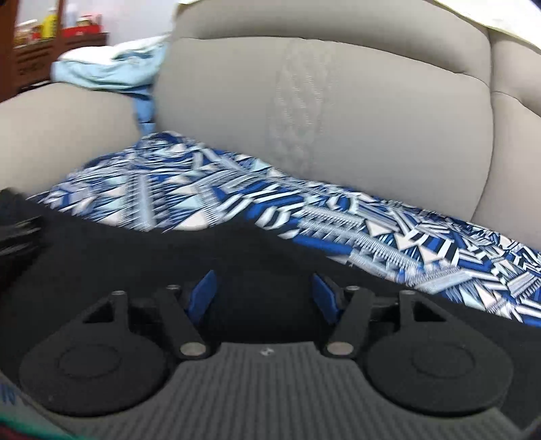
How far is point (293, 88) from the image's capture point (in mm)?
344

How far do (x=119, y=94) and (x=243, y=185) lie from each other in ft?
1.23

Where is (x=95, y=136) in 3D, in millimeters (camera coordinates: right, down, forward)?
(-324, -153, 371)

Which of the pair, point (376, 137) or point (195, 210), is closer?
point (195, 210)

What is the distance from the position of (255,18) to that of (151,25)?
720 mm

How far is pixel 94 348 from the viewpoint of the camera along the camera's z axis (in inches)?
1.89

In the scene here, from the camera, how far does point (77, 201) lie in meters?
0.25

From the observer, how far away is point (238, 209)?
269mm

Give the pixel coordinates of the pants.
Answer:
(168, 249)

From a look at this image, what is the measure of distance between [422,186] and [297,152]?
19.3 cm

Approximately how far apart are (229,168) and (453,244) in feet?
1.11

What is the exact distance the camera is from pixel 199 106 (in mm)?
415

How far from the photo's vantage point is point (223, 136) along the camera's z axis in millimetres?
404

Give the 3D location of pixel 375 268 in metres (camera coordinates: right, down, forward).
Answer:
(0.090, 0.043, 0.198)

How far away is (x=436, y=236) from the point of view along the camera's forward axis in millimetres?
266

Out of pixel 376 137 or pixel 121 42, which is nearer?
pixel 376 137

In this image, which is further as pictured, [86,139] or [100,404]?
[86,139]

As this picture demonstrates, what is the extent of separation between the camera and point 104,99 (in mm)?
397
